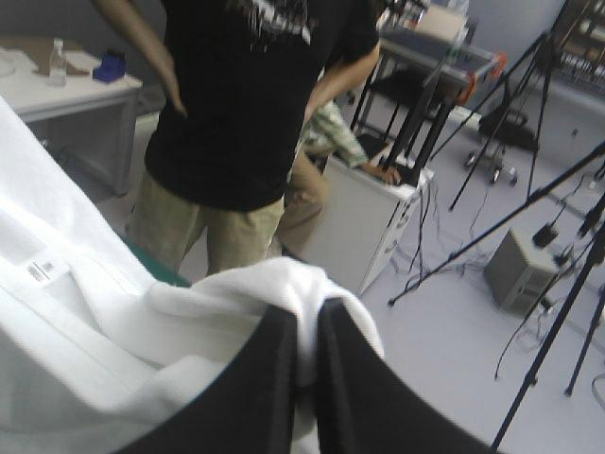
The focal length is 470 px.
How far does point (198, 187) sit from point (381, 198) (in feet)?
2.891

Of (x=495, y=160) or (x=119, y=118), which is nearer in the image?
(x=119, y=118)

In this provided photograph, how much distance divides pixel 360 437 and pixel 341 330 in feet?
0.115

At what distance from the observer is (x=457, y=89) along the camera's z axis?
63.93 inches

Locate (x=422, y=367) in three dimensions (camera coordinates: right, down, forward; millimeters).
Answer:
(433, 583, 1685)

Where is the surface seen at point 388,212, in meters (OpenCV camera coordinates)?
(0.313, 0.026, 1.664)

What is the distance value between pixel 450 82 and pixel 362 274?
766 mm

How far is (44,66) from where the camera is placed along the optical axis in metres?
1.450

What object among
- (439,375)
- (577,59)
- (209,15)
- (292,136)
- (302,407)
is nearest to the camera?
(302,407)

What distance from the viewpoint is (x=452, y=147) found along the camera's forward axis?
3.596m

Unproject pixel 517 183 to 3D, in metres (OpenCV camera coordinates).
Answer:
(1.546, -0.151, 3.363)

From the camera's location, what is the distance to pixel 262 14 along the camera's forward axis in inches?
28.79

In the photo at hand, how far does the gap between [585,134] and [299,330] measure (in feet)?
12.163

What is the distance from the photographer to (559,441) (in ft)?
5.065

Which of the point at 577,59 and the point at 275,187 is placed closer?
the point at 275,187

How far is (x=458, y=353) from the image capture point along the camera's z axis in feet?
5.876

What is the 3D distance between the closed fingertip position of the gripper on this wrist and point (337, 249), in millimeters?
1700

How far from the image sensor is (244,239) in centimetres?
101.8

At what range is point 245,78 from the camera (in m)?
0.789

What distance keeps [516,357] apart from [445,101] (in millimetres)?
1031

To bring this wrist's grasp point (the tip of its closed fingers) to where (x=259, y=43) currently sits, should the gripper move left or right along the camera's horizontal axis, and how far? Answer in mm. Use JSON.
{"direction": "left", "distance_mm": 69}

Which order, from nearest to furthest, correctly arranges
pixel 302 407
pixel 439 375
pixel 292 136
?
pixel 302 407, pixel 292 136, pixel 439 375

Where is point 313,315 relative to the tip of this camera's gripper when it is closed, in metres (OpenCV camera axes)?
(0.001, -0.007, -0.017)

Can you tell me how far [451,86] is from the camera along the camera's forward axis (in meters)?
1.628

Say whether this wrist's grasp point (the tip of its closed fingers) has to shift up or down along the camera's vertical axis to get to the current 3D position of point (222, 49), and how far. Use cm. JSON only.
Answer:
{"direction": "up", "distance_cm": 28.5}

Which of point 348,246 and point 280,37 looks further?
point 348,246

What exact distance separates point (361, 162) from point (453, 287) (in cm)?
87.4
